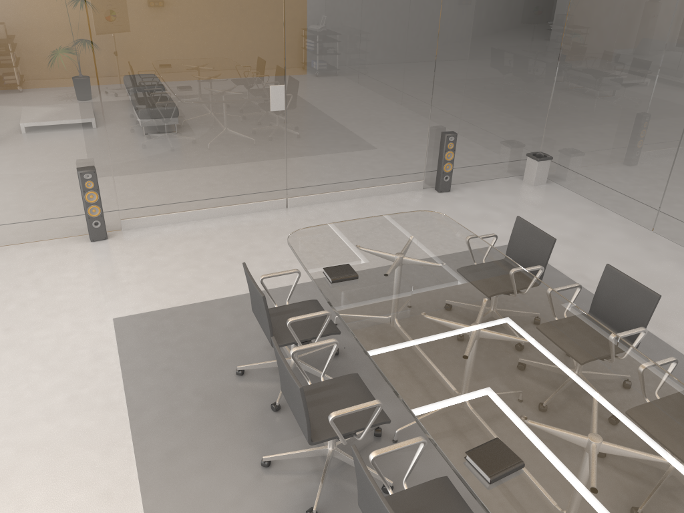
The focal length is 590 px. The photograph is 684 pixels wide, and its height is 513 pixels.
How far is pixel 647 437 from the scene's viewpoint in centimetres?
260

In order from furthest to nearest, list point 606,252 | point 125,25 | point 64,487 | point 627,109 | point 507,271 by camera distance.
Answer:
point 627,109 → point 606,252 → point 125,25 → point 507,271 → point 64,487

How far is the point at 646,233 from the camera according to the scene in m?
6.20

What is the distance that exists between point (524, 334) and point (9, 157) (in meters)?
4.54

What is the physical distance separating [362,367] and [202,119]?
301 cm

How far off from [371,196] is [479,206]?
123 centimetres

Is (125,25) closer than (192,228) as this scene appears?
Yes

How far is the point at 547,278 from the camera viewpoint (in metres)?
5.27

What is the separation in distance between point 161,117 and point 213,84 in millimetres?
573

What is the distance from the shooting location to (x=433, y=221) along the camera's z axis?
454 centimetres

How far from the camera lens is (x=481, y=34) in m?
6.48

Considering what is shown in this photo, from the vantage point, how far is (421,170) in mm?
6960

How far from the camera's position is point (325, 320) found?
141 inches

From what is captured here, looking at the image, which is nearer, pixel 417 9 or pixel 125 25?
pixel 125 25

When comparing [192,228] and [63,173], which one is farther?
[192,228]

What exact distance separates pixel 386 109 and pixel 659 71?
2.73m

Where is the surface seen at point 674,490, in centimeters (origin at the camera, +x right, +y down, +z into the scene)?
(131, 93, 234)

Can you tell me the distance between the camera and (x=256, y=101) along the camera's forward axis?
5.81 m

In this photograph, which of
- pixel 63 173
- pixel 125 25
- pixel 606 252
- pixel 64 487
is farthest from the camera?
pixel 606 252

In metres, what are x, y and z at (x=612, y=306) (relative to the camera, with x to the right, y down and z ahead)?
(1.74, 0.32, 3.81)

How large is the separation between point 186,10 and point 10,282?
2.77 m

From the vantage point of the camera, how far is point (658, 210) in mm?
6133

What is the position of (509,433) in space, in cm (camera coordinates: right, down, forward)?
(73, 77, 259)
